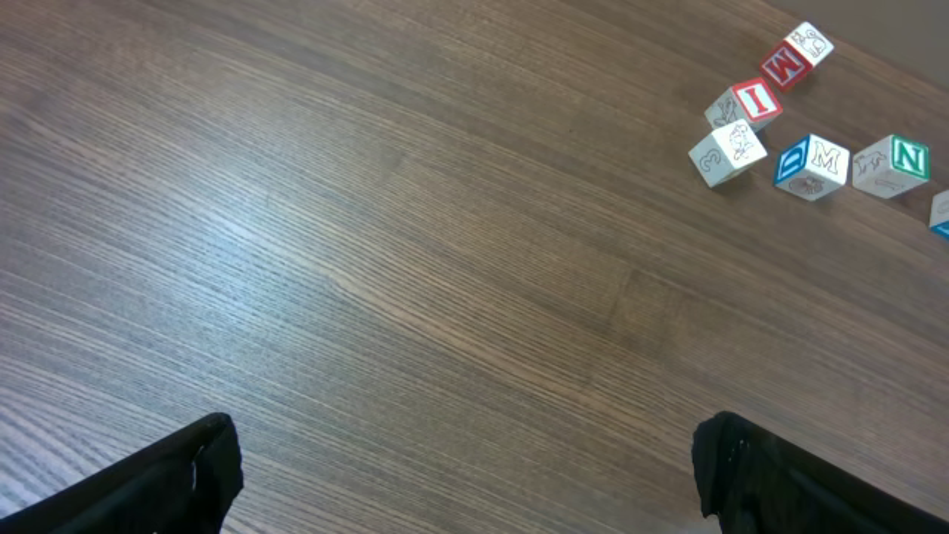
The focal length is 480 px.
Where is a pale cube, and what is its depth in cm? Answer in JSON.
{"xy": [730, 150], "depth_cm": 31.3}
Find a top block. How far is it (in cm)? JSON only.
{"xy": [805, 46], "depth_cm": 35.0}
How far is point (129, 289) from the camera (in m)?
0.255
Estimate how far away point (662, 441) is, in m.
0.279
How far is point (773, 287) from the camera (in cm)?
32.2
